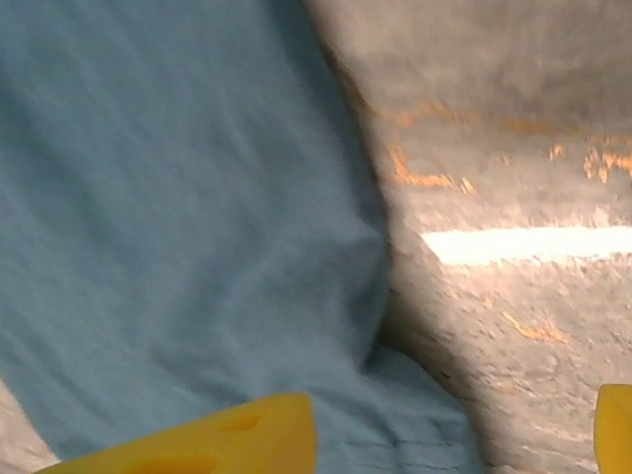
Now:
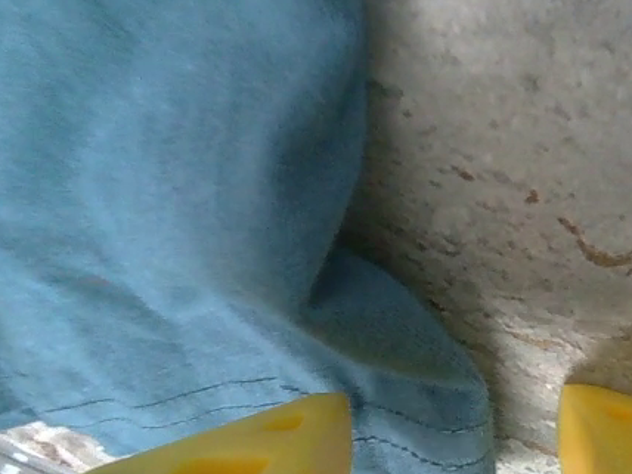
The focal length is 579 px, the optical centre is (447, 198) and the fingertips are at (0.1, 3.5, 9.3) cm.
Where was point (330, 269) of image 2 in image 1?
[372, 354]
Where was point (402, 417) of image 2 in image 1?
[422, 444]
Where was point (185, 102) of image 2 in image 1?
[292, 272]
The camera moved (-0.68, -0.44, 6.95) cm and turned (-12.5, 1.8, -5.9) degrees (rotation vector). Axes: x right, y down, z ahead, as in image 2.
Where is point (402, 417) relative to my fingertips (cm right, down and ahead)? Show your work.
Match in image 1: (422, 444)
Lens distortion: small
Corrected for the turn = (422, 444) rotated by (12.5, -1.8, 5.9) degrees = (388, 302)
Disparity in y = 302 - 417 = -115 px
Pixels from centre = 302 - 198 = 104 px
Depth = (focal length * move down - pixels from centre * move ahead) / disparity = (579 * (-0.44) - 104 * 6.95) / (-115) = (-254.76 - 722.8) / (-115) = -977.56 / (-115) = 8.5 cm
Right of the camera = (x - centre x) * depth / focal length = (402 - 447) * 8.5 / 579 = -0.7 cm
Down from the camera = (y - centre y) * depth / focal length = (417 - 198) * 8.5 / 579 = 3.2 cm
Offset = (right, down, depth) - fingertips = (-0.7, 3.2, 8.5) - (0.1, 3.5, 9.3) = (-0.8, -0.3, -0.8) cm
Between the fingers? yes
